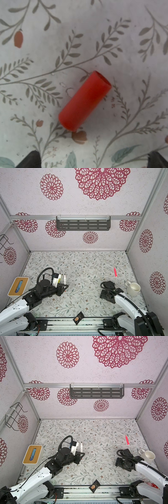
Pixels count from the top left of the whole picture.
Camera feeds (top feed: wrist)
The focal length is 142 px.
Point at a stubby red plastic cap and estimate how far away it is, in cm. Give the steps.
Pixel: (84, 101)
Opposite edges: (64, 127), (104, 77)
Apparent size = √((104 - 64)² + (127 - 77)²) = 64 px
Real size ≈ 4.4 cm
Depth = focal length · real size / apparent size = 142 · 4.4 / 64 = 9.8 cm
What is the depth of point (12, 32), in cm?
10.1
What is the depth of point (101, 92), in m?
0.09
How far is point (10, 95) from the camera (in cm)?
11.0
